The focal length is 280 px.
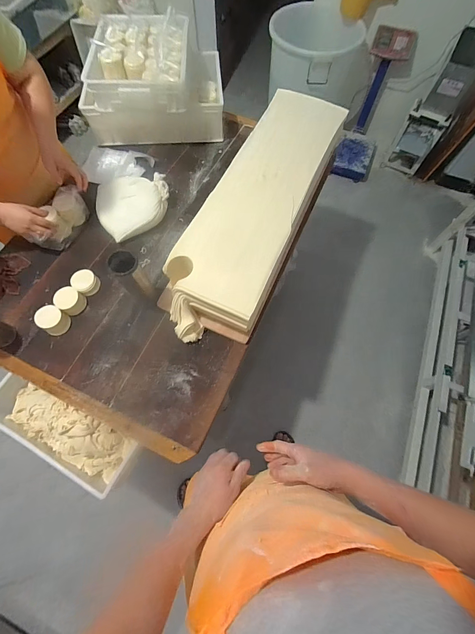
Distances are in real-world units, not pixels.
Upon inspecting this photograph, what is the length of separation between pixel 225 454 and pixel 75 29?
9.359ft

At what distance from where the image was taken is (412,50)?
1844mm

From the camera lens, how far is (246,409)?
1778 mm

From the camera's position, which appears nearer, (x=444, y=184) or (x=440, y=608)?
(x=440, y=608)

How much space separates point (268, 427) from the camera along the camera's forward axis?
5.386 ft

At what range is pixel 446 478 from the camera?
1383 mm

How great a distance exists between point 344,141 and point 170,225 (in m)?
2.002

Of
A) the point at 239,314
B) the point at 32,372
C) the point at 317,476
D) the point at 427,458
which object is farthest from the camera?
the point at 427,458

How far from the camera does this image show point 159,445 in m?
0.715

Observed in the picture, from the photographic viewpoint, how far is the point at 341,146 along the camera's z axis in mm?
2260

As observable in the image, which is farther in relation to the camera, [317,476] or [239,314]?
[239,314]

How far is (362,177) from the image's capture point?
2203 millimetres

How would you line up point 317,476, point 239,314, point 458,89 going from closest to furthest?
point 317,476 < point 239,314 < point 458,89

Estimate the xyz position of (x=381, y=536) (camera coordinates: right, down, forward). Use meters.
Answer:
(0.153, 0.232, 0.292)

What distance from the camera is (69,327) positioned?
0.834m

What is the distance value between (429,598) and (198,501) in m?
0.402

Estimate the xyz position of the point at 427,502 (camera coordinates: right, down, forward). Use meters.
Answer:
(0.278, 0.272, 0.405)

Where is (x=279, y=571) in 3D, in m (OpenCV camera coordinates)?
(0.035, 0.215, 0.233)

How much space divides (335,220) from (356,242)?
0.206m

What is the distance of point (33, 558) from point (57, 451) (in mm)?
967

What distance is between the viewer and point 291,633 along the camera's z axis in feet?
0.640

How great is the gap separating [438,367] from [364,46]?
84.53 inches

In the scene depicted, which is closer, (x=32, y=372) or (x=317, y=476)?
(x=317, y=476)
